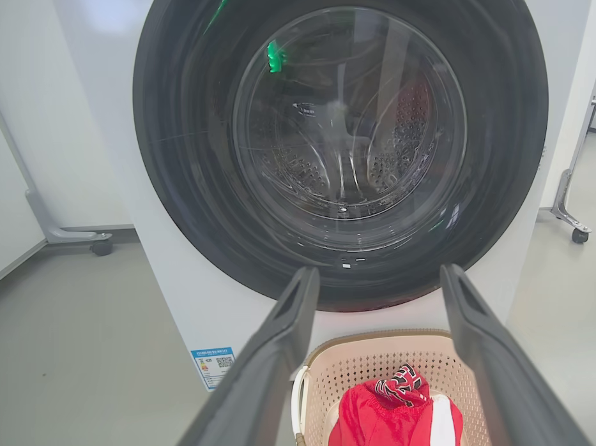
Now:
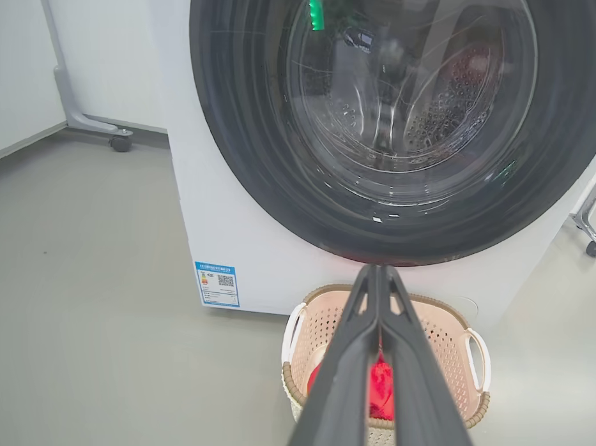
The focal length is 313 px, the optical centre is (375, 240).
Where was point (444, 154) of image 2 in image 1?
[404, 190]
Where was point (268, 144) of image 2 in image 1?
[235, 223]
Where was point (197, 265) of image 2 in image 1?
[194, 353]
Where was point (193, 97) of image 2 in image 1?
[156, 197]
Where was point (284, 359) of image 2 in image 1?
[296, 430]
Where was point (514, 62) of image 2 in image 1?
[443, 97]
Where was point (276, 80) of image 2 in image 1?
[230, 164]
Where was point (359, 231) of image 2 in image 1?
[342, 283]
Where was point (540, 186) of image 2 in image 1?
[499, 199]
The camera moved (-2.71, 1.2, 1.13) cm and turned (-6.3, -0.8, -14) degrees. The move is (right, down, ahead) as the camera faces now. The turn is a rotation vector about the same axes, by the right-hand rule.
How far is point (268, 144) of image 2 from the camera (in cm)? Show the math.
Same point in image 1: (235, 223)
Lens distortion: small
Corrected for the turn = (235, 223) rotated by (6.3, 0.8, 14) degrees = (250, 155)
Shift in x = 250 − 268 = -18 px
Pixels from centre = 250 − 375 = -125 px
Depth = (focal length × move right − pixels from centre × move ahead) ÷ shift = (313 × (-2.71) − (-125) × 1.13) ÷ (-18) = (-848.23 − (-141.25)) ÷ (-18) = -706.98 ÷ (-18) = 39.3 cm
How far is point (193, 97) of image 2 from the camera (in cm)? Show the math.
Same point in image 1: (156, 197)
Lens distortion: too large to triangulate
Depth ≈ 37.9 cm
